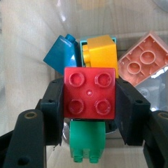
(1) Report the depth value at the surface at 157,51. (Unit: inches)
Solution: It's 5.5 in away.
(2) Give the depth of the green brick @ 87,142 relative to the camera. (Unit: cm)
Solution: Estimated at 13.3 cm.
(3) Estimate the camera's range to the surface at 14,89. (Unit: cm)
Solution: I'd estimate 17.5 cm.
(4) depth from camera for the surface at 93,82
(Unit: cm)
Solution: That's 9.5 cm.
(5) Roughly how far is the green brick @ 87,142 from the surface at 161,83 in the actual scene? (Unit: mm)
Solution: The distance is about 105 mm.
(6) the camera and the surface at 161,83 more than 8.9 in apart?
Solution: nope
